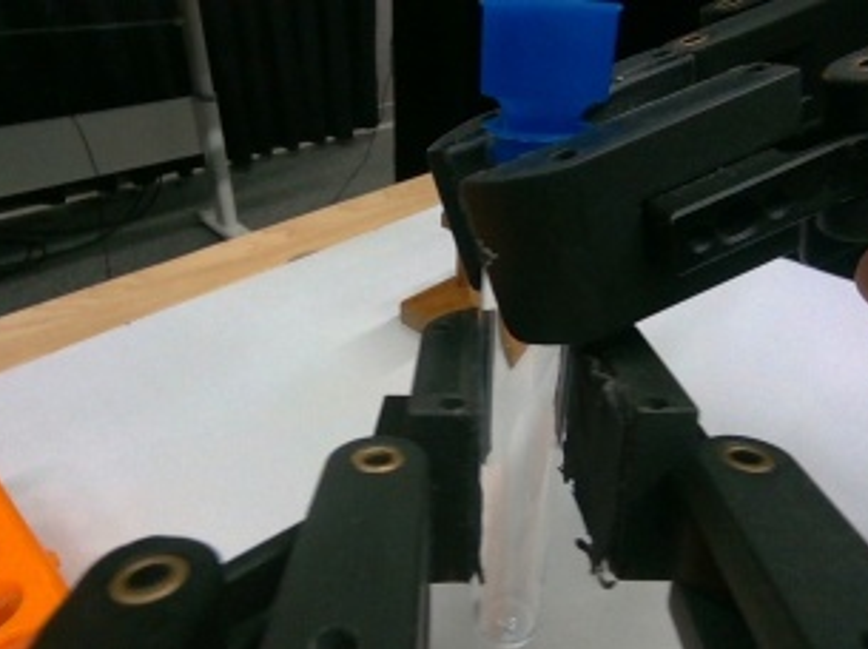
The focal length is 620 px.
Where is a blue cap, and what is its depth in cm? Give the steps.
Pixel: (547, 35)
Edges: (482, 79), (610, 79)
Size in pixels = 610 − 482 = 128 px
True size ≈ 1.4 cm
Distance from the camera = focal length × true size / size in pixels = 620 × 1.4 / 128 = 6.8 cm
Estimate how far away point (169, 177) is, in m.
2.135
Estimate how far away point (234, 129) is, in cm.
222.9
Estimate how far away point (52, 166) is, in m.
1.482
